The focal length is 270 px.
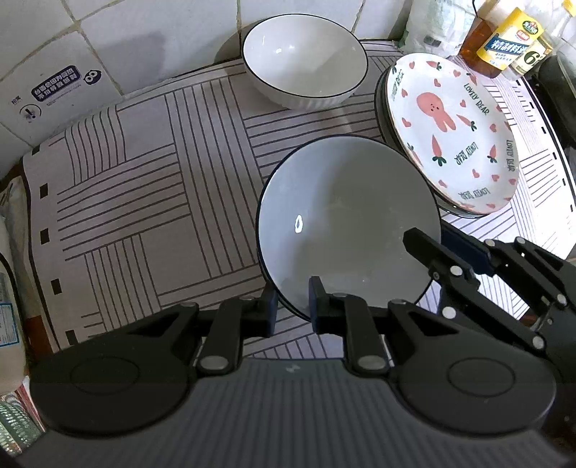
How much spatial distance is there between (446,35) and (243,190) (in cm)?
31.8

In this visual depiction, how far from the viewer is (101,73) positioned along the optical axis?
7.63 inches

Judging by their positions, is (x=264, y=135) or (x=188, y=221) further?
(x=264, y=135)

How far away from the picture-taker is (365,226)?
0.179 m

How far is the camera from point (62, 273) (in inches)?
7.81

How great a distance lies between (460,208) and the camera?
0.688 feet

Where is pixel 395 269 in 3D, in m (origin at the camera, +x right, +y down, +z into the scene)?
(0.071, 0.031, 0.170)

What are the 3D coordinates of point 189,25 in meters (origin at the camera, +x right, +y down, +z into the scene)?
(-0.099, -0.193, 0.196)

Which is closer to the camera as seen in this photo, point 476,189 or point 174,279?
point 174,279

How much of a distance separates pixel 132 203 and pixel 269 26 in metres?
0.219

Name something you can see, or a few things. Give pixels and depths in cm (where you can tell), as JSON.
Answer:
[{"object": "rabbit-and-carrot plate", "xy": [453, 126], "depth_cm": 25.5}, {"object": "striped mat", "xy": [143, 179], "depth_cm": 22.8}, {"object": "dark pan", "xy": [561, 83]}]

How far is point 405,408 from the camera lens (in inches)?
1.69

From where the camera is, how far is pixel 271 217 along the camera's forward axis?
0.147 m

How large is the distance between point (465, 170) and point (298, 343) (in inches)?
9.78

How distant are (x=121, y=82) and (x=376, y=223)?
294 millimetres

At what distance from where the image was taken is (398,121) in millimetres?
233

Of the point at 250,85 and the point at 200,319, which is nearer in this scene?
the point at 200,319

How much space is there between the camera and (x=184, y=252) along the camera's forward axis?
0.730ft
